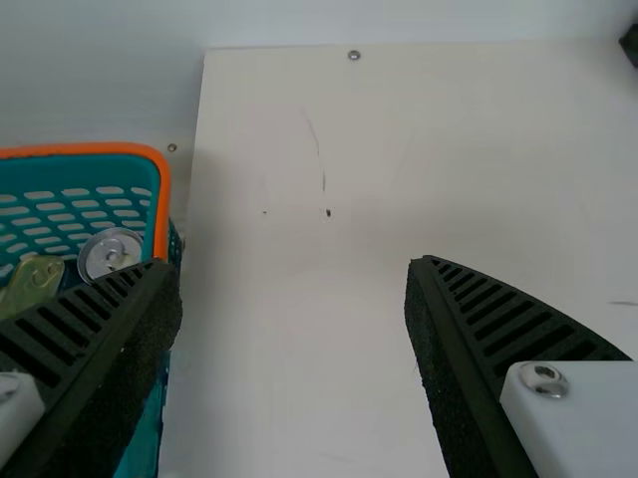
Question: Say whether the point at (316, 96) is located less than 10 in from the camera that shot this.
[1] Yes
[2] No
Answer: 2

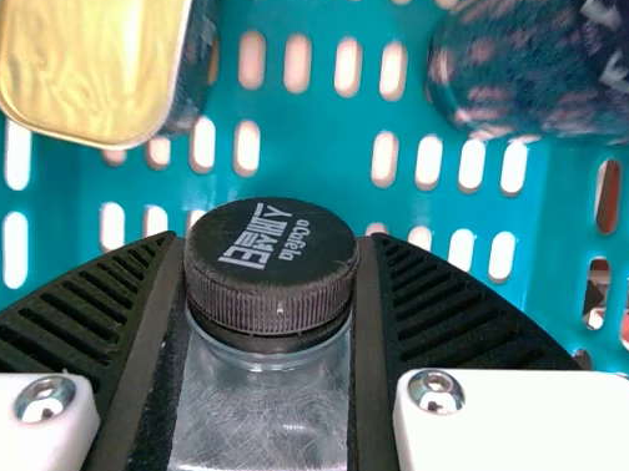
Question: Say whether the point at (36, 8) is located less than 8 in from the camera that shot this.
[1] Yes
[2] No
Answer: 1

